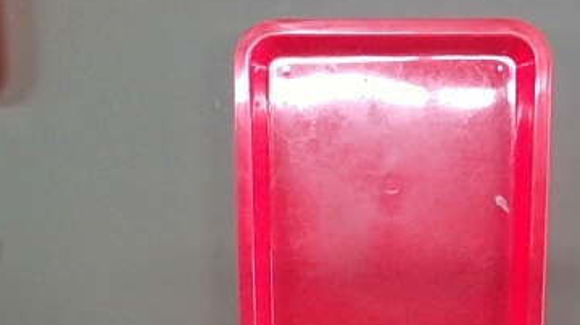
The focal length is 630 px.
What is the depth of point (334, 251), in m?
0.569
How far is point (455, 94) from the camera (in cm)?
54.7
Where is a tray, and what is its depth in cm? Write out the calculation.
Position in the image: (397, 135)
Edges: (239, 213), (545, 213)
Size in the image = 545 - 239 = 306 px
Actual size ≈ 26.4 cm
Distance from the camera = focal length · actual size / size in the image = 630 · 26.4 / 306 = 54.4 cm
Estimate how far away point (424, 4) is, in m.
0.540
